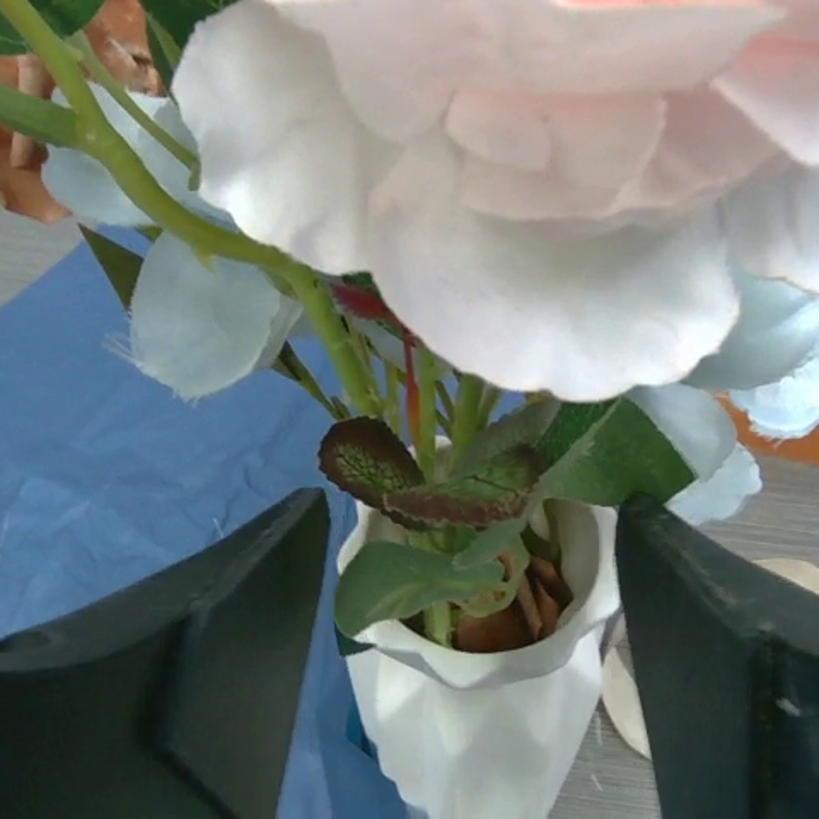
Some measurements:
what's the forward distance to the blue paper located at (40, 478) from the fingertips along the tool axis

About 0.187 m along the axis.

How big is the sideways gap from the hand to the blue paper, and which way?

I'd say 0.274 m to the left.

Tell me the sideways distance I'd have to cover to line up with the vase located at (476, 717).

Just about 0.002 m to the right.

